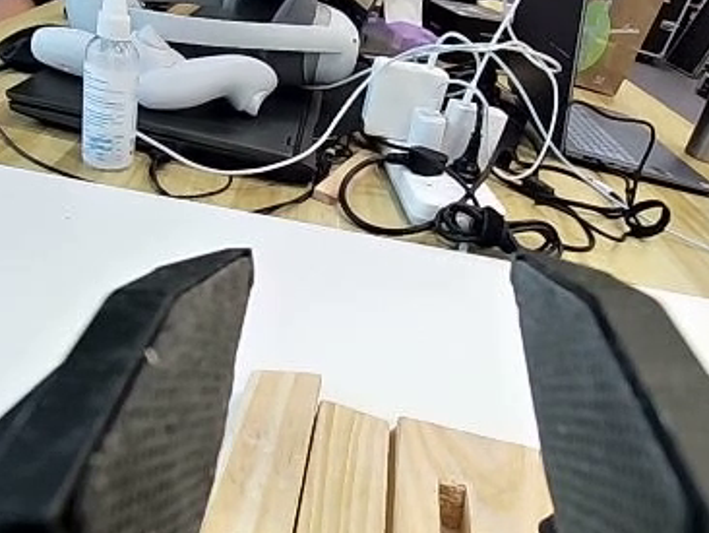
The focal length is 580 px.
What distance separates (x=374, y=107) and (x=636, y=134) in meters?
0.604

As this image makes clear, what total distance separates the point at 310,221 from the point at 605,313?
0.417m

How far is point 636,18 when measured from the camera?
3.914 ft

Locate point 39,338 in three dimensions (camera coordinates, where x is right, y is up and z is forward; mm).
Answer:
(-156, -35, 301)

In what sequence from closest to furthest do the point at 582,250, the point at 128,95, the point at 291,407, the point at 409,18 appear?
1. the point at 291,407
2. the point at 128,95
3. the point at 582,250
4. the point at 409,18

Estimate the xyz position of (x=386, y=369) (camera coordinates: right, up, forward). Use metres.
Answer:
(0.019, -0.060, 0.342)

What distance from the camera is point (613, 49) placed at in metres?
1.224

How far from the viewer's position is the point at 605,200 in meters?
0.686

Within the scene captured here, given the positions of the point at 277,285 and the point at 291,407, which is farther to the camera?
the point at 277,285

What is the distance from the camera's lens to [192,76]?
0.507 metres

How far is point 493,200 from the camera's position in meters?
0.542

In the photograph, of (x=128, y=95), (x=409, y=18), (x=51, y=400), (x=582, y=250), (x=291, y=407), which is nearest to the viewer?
(x=51, y=400)

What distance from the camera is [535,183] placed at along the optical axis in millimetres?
647

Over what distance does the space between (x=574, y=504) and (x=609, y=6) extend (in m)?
1.359

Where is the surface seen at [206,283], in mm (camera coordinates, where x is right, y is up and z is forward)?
(-21, -2, 83)

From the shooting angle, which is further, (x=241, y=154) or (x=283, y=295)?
(x=241, y=154)

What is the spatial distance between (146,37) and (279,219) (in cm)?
21.7

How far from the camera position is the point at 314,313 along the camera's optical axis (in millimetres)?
368

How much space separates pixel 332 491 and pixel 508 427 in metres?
0.126

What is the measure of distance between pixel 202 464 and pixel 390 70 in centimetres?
53.6

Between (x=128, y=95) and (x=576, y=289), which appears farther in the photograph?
(x=128, y=95)

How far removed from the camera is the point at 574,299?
7.4 centimetres

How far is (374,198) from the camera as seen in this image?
1.774 ft
